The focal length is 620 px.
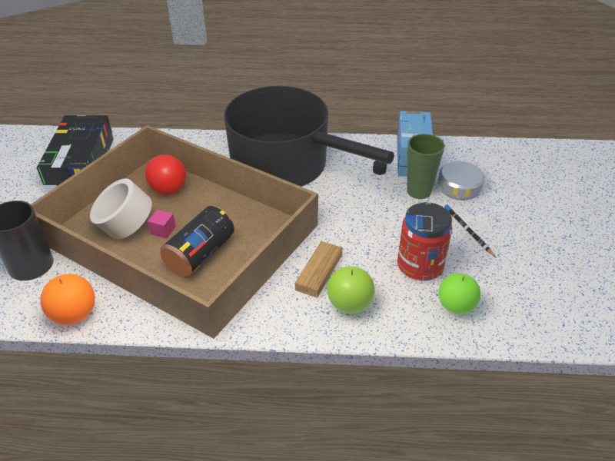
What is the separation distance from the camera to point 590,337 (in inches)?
36.69

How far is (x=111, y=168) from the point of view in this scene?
1173 mm

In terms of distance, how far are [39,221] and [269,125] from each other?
506 millimetres

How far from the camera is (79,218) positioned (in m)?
1.129

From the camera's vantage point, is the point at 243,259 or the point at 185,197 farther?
the point at 185,197

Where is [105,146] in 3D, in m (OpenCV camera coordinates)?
(-0.415, -0.173, 1.266)

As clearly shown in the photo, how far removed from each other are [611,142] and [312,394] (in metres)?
1.116

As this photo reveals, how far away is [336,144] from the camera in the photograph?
1.098 m

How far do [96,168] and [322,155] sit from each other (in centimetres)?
42.5

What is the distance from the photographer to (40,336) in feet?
3.077

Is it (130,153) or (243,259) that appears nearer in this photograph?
(243,259)

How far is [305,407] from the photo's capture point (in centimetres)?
187.6

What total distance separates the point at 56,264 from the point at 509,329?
0.750 metres

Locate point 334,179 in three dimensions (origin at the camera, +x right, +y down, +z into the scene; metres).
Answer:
(0.054, -0.101, 1.214)

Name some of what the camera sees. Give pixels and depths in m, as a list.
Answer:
- cube (161, 223): 1.069 m
- can (460, 180): 1.153 m
- cup (423, 164): 1.103 m
- pencil (469, 230): 1.095 m

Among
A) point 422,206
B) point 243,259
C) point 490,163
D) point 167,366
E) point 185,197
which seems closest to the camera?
point 422,206

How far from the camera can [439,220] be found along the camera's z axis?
0.958 meters

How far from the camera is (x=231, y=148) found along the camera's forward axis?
3.865 feet
